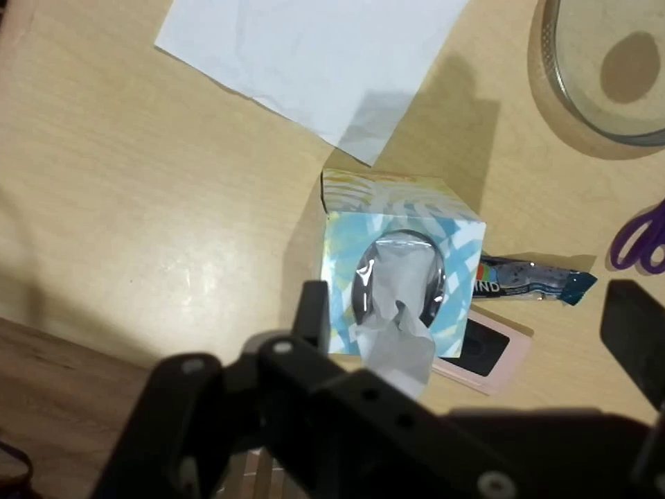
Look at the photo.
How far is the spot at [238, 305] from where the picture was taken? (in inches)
19.8 inches
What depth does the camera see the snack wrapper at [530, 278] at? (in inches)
19.4 inches
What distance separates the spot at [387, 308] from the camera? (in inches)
12.2 inches
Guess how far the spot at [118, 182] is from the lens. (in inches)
17.9 inches
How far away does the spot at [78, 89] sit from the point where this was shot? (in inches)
16.8 inches
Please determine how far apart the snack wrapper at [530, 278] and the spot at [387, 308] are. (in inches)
9.7 inches
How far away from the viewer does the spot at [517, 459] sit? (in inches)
3.2 inches
